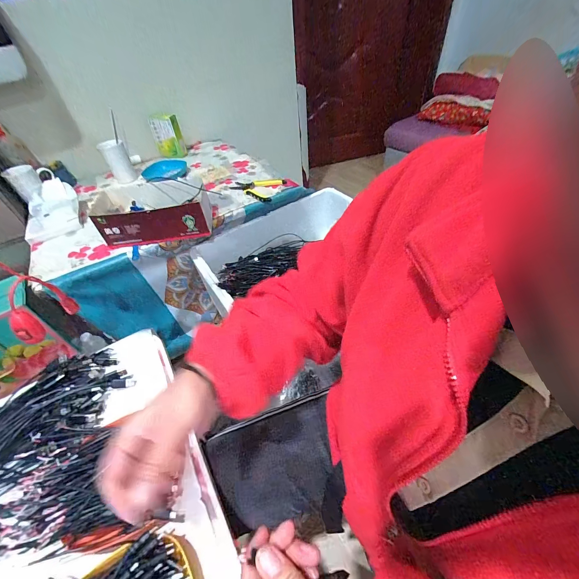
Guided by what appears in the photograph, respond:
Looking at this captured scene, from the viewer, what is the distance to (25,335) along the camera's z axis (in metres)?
0.40

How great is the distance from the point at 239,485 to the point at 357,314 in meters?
0.29

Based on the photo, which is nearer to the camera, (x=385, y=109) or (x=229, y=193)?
(x=229, y=193)

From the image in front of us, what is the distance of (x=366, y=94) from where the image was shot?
1.58 meters

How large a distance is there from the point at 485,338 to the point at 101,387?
1.650 feet

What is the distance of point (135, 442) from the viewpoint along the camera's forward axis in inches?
10.11

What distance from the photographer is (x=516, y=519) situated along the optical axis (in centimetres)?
17.4

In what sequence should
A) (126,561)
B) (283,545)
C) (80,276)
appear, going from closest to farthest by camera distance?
(283,545) → (126,561) → (80,276)

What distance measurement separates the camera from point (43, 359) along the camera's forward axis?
77.8 centimetres

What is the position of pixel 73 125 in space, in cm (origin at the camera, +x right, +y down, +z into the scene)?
(-68.1, -51.6, 88.0)

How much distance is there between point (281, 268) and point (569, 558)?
0.65 m

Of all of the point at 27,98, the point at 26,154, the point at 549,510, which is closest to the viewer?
the point at 549,510

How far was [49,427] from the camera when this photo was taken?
0.39 meters

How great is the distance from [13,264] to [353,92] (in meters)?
1.72

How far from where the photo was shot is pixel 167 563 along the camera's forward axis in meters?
0.28

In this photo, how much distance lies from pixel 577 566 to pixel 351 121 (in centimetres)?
201.8

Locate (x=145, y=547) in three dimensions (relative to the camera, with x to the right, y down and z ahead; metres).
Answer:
(-0.149, 0.267, 0.289)

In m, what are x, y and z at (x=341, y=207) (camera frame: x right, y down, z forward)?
(0.175, -0.274, 0.936)

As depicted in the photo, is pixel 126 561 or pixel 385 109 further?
pixel 385 109

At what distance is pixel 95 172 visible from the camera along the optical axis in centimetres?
94.4

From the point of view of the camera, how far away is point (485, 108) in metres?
1.30

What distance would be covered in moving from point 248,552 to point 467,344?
211 millimetres

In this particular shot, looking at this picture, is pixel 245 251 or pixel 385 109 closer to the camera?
pixel 245 251
